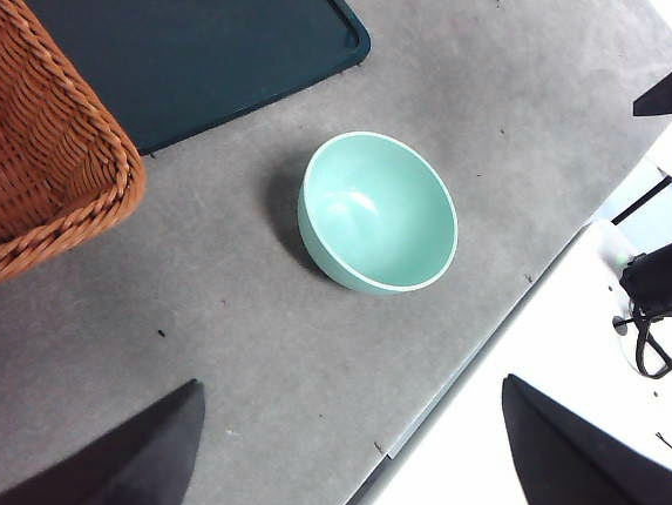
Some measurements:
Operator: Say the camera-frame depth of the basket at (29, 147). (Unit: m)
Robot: 0.316
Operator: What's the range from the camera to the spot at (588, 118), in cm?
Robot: 62.6
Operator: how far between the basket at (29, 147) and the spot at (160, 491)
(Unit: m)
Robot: 0.280
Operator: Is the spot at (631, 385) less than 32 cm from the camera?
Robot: nope
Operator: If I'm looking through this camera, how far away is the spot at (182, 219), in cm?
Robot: 35.8
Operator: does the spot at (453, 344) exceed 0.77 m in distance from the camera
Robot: nope
